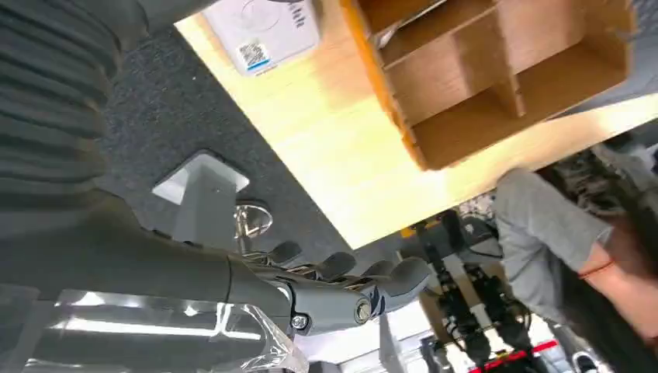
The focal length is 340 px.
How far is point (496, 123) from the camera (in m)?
0.313
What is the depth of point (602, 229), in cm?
51.2
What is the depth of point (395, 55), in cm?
27.0
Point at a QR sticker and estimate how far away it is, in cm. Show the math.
Position in the image: (252, 50)
Edges: (249, 42), (258, 65)
Span in pixels = sqrt((258 - 249)^2 + (65 - 42)^2) = 25 px
True span: about 2.0 cm
Distance = focal length * true span / span in pixels = 340 * 2.0 / 25 = 27.2 cm
